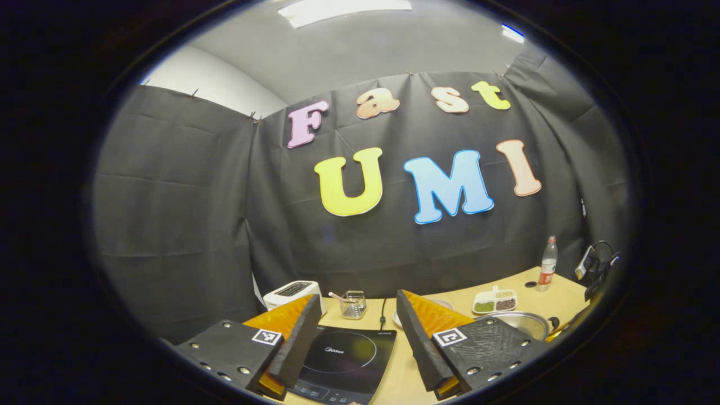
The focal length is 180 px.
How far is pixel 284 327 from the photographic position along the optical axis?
85mm

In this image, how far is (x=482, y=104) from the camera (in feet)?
2.236

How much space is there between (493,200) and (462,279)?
429mm

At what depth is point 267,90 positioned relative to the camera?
1706 millimetres

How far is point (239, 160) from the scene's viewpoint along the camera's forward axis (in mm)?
979

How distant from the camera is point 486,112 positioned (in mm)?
676

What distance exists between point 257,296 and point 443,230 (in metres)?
1.123

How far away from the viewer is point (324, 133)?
0.929m

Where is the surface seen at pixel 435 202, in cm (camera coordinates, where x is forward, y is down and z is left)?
(73.9, -1.8, -32.4)

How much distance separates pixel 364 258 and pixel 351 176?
0.438 m

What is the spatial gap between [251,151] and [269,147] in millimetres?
173

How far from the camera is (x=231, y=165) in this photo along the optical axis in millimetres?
912

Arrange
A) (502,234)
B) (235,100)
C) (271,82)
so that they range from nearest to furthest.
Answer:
(502,234) < (235,100) < (271,82)

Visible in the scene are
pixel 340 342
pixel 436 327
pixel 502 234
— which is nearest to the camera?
pixel 436 327

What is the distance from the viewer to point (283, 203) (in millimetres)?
928

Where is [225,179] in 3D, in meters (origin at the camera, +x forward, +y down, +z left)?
(0.862, -0.189, 0.824)

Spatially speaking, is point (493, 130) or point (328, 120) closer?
point (493, 130)

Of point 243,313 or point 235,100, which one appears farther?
point 235,100

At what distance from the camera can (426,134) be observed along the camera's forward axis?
76.5cm

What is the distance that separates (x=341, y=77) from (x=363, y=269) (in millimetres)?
2439

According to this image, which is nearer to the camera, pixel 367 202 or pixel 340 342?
pixel 340 342

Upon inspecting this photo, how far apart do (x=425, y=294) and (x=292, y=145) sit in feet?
3.794

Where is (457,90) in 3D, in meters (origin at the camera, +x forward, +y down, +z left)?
(0.730, -0.774, -0.564)
